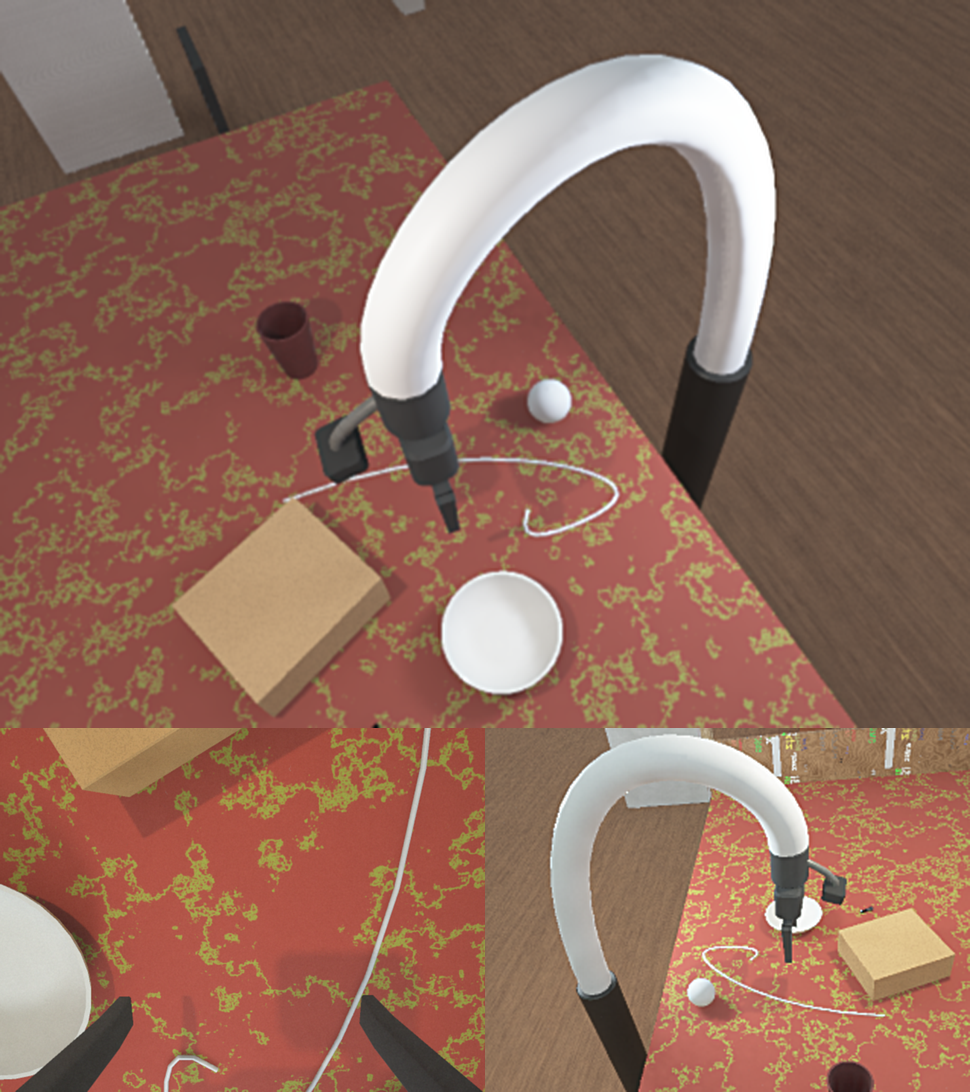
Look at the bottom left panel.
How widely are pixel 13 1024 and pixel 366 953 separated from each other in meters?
0.246

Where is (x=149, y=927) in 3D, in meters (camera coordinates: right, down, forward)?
(-0.061, 0.012, 0.228)

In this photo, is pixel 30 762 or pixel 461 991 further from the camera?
pixel 461 991

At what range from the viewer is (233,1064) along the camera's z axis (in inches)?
10.03

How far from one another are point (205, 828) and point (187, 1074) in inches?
6.98

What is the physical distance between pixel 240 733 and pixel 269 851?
0.225ft

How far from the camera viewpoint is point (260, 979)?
0.237m

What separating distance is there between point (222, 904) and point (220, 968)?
0.144 feet

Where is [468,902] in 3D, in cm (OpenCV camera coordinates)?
(14.3, -0.5, 22.1)

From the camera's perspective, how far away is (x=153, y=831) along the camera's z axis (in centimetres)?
21.1

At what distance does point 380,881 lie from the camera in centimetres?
21.8

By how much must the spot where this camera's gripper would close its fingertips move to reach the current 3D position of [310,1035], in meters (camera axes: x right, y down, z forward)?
(0.047, 0.046, 0.098)

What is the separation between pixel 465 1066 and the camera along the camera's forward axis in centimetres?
25.4

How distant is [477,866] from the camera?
8.48 inches

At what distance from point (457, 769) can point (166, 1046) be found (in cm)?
25.9

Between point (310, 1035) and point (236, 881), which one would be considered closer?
point (236, 881)

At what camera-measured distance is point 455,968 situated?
0.233 metres

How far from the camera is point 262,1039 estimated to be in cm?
24.9

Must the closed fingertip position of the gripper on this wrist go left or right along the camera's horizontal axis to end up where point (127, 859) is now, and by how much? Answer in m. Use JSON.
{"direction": "left", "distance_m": 0.073}

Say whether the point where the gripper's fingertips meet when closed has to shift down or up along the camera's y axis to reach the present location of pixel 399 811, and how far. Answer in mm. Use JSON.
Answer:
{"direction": "up", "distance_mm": 102}

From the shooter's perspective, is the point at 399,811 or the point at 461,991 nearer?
the point at 399,811

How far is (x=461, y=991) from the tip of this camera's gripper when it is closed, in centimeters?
17.3

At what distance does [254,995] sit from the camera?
9.45 inches

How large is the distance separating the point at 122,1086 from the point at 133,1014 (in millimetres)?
62

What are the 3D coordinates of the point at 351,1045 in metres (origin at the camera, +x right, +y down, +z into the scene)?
(0.078, 0.097, 0.250)
